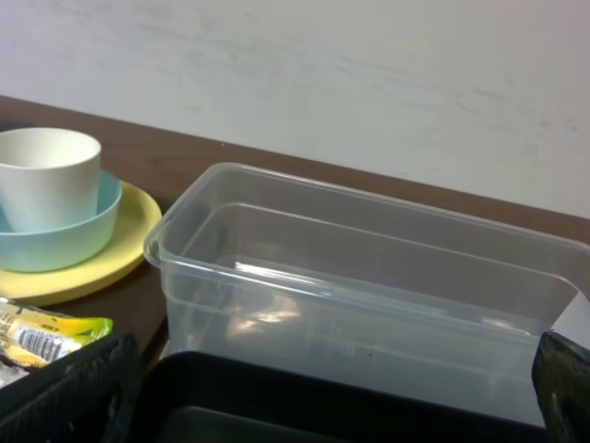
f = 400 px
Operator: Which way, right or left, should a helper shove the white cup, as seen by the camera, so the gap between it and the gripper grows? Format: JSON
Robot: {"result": "left"}
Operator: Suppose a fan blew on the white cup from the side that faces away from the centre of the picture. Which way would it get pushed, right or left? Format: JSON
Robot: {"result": "right"}
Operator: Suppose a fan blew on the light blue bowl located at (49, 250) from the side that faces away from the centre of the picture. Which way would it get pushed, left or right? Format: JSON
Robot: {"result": "right"}
